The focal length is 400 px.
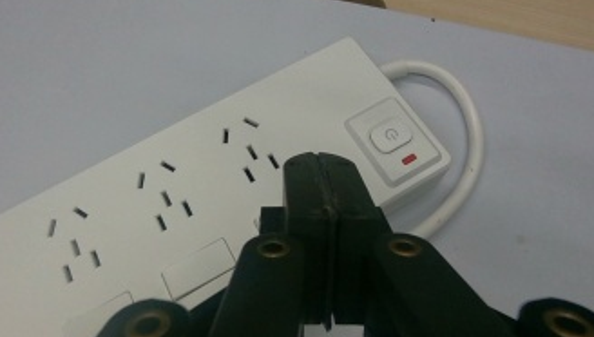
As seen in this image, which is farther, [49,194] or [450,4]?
[450,4]

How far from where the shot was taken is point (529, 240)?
187mm

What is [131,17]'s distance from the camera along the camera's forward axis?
25.1 cm

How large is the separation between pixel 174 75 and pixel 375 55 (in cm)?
11.9

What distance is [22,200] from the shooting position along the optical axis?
204 mm

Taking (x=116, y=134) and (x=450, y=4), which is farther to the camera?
(x=450, y=4)

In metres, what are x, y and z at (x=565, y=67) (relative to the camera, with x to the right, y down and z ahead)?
(0.148, -0.056, 0.221)

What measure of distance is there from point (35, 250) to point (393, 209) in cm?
16.2

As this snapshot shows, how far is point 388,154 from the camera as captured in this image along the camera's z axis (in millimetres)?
176

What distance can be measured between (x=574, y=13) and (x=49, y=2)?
1.153 feet

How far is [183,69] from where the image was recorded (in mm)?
233

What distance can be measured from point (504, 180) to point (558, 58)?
0.084 m

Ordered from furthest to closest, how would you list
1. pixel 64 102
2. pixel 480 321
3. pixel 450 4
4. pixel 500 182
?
pixel 450 4
pixel 64 102
pixel 500 182
pixel 480 321

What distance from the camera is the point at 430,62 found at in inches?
8.82

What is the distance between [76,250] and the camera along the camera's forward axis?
6.57 inches

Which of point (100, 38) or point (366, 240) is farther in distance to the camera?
point (100, 38)

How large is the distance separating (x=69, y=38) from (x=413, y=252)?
0.261 metres

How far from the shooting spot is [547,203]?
19.3 centimetres

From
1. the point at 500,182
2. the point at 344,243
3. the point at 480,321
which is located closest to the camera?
the point at 480,321

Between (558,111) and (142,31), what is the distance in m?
0.246

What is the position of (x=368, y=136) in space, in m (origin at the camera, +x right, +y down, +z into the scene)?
(0.032, -0.014, 0.180)

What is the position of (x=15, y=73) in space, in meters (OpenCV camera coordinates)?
(-0.176, -0.060, 0.237)

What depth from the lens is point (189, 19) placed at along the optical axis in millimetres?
248
